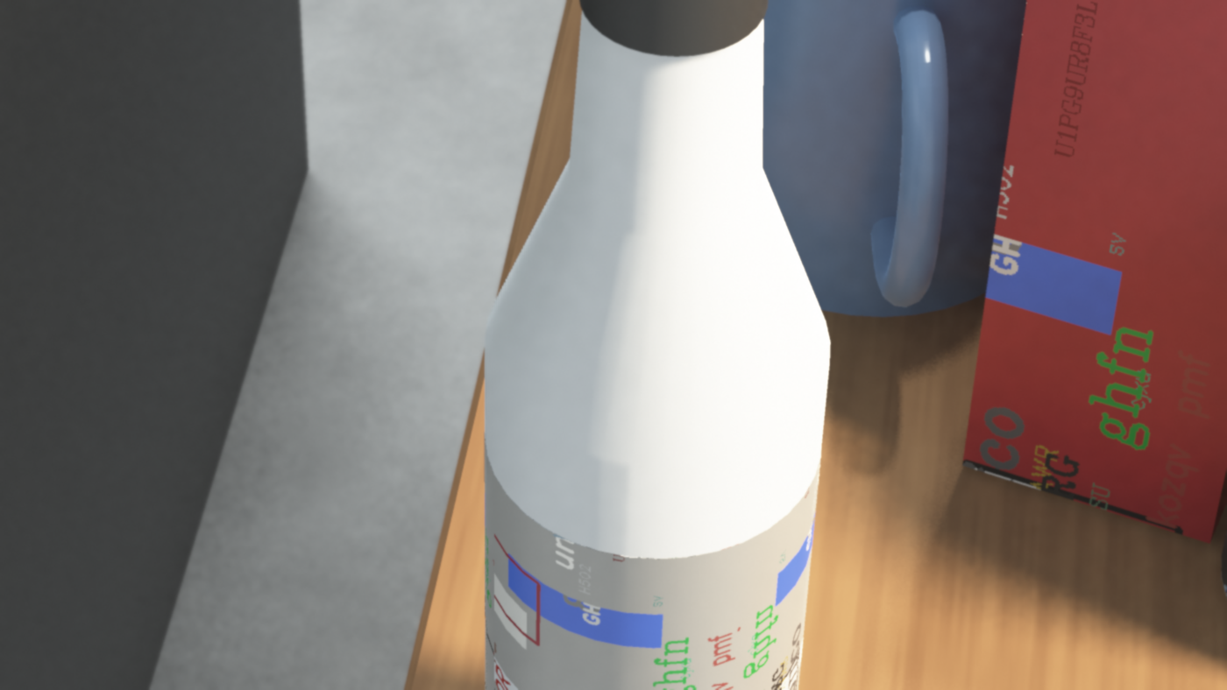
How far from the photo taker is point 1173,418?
0.722 m

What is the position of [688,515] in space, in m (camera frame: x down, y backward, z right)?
(0.029, -0.575, 0.013)

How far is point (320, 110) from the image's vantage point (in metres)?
2.152

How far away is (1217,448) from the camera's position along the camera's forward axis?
2.371 ft

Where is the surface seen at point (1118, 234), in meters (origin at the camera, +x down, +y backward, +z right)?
(-0.023, -0.695, 0.104)

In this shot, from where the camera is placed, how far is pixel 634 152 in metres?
0.539

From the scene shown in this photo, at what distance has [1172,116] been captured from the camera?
67.0cm

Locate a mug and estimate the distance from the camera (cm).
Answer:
[853, 143], 75.8 cm

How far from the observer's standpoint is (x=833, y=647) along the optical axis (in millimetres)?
720

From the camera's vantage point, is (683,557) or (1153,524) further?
(1153,524)

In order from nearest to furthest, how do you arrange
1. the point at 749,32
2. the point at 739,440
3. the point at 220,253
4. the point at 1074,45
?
the point at 749,32
the point at 739,440
the point at 1074,45
the point at 220,253

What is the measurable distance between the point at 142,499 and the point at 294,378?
0.255m

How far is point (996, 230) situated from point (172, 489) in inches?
45.23

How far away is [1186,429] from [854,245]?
0.315ft

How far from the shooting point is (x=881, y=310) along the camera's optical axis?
79.2cm

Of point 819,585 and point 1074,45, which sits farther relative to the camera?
point 819,585

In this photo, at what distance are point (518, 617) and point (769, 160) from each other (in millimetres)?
194

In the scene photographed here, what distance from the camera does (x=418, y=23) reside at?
7.277 ft
